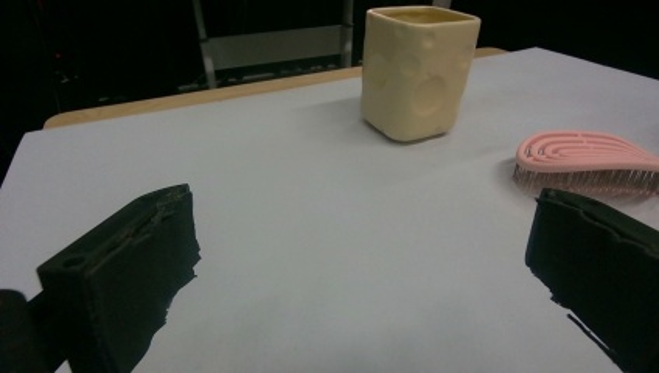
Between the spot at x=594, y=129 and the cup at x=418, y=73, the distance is 0.234 m.
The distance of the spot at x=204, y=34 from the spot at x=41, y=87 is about 0.649 m.
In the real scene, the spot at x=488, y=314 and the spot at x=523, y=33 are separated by 1.420 m, point to point.
